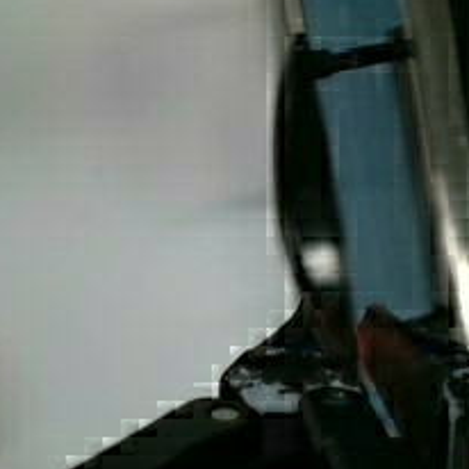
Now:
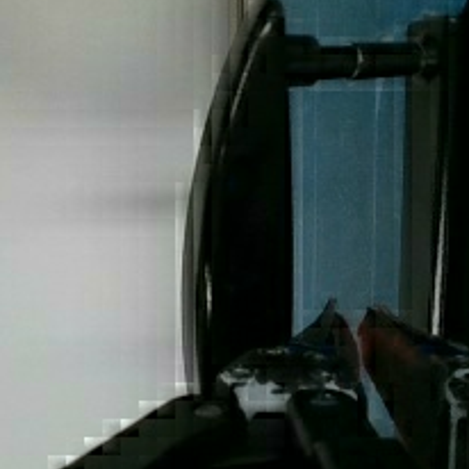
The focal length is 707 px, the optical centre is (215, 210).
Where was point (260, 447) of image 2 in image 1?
on the gripper
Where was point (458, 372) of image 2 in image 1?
on the gripper
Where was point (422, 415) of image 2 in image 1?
on the gripper
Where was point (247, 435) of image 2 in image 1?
on the gripper
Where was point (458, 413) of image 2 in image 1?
on the gripper
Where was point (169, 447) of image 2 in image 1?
on the gripper
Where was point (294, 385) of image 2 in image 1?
on the gripper
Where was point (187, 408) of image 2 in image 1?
on the gripper
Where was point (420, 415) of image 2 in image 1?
on the gripper
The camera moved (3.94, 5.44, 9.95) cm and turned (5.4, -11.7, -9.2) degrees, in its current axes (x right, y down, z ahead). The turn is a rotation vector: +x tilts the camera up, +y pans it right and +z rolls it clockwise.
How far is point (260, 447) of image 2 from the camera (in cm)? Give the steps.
Same point in image 1: it moves with the camera, so can't triangulate
Estimated depth: about 10.8 cm
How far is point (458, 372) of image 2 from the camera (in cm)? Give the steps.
Same point in image 1: it moves with the camera, so can't triangulate
Estimated depth: about 12.9 cm
